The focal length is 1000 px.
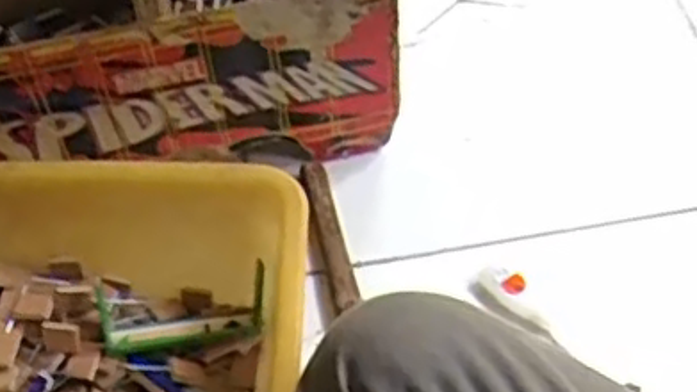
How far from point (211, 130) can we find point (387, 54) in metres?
0.143

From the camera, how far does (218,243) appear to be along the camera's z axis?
0.684 meters

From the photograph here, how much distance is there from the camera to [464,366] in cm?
49.6

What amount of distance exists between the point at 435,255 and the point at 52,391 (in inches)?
11.65

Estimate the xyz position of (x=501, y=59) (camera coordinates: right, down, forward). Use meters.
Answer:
(0.130, -0.116, 0.866)

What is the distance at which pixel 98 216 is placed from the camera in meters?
0.673

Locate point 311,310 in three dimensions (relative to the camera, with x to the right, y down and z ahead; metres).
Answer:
(-0.028, 0.084, 0.729)

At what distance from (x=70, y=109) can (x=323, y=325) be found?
9.31 inches

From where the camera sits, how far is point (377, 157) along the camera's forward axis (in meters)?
0.807

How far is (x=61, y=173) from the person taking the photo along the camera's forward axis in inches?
25.62

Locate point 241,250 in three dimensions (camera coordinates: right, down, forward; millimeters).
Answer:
(-74, 37, 687)

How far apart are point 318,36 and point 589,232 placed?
0.261 metres

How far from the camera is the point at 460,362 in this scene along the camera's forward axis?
496 mm

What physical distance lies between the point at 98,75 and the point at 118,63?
0.018 m

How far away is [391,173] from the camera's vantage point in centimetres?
80.0

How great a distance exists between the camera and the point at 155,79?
0.702 metres

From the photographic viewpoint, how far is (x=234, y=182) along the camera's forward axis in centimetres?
65.5
